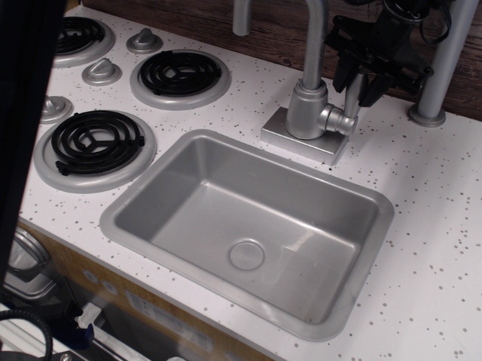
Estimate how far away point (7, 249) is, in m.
0.167
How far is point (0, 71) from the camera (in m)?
0.133
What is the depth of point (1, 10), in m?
0.125
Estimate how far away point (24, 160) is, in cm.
15.3
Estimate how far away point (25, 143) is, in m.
0.150
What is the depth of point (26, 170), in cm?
15.6
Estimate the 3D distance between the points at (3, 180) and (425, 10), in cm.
35.4
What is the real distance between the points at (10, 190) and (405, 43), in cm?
37.8
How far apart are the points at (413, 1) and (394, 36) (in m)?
0.036
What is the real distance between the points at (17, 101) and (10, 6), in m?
0.029
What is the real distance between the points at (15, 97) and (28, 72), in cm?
0.9
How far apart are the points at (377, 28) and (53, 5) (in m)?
0.326
